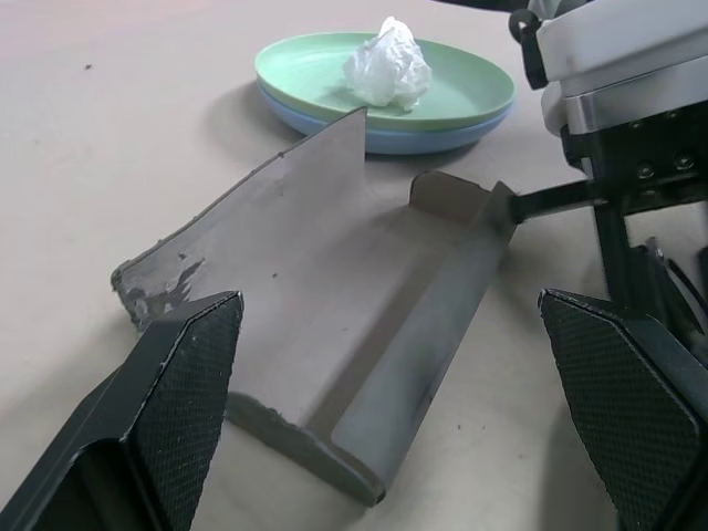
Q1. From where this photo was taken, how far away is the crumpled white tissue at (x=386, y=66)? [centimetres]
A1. 29.5cm

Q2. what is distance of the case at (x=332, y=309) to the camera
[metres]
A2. 0.189m

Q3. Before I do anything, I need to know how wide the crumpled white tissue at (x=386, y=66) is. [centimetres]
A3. 5.3cm

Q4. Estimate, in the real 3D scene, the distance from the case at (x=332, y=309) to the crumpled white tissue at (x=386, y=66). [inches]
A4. 7.5in

